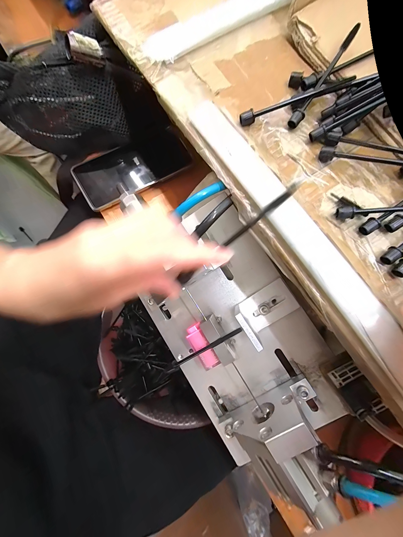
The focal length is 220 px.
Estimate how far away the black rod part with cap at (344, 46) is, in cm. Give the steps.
Edges: (360, 28), (289, 128)
Physical size ≈ 10.9 cm
Size in pixels = √((360 - 289)² + (128 - 28)²) = 123 px
Depth = focal length · physical size / size in pixels = 220 · 10.9 / 123 = 19.5 cm
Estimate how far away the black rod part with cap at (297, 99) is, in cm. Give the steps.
Edges: (239, 122), (354, 76)
Physical size ≈ 11.0 cm
Size in pixels = √((354 - 239)² + (122 - 76)²) = 124 px
Depth = focal length · physical size / size in pixels = 220 · 11.0 / 124 = 19.5 cm
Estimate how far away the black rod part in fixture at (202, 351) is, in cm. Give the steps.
Edges: (166, 372), (241, 327)
Physical size ≈ 9.2 cm
Size in pixels = √((241 - 166)² + (372 - 327)²) = 87 px
Depth = focal length · physical size / size in pixels = 220 · 9.2 / 87 = 23.3 cm
